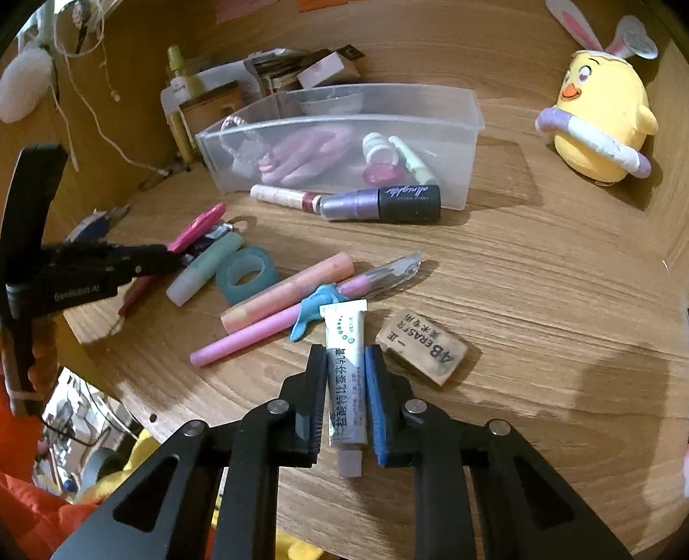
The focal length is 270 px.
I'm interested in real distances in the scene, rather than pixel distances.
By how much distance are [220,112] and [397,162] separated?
253 mm

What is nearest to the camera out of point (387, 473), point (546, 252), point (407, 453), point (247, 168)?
point (407, 453)

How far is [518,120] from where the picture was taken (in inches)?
12.13

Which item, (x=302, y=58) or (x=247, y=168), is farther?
(x=302, y=58)

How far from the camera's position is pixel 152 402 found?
12.4 centimetres

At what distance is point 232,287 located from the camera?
157mm

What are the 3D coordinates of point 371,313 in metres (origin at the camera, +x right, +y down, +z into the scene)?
(0.015, 0.018, 0.149)

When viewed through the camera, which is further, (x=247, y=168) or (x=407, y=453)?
(x=247, y=168)

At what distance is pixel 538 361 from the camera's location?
112 millimetres

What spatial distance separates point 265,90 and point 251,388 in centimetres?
39.1

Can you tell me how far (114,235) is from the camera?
28.3 cm

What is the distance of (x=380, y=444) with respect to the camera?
0.067 m

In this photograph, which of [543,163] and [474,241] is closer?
[474,241]

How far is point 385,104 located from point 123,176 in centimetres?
45.2

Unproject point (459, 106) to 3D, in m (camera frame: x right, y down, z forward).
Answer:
(0.132, -0.199, 0.249)

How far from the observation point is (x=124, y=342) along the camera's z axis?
0.157 meters

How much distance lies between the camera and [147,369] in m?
0.140

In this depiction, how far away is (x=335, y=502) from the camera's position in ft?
0.283

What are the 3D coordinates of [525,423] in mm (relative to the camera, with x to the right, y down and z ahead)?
(84, 66, 94)

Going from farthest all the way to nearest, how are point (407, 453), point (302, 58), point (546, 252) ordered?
point (302, 58)
point (546, 252)
point (407, 453)

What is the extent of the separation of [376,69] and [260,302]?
40.8 centimetres

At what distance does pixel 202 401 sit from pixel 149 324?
0.086m

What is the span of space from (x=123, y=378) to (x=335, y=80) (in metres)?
0.434
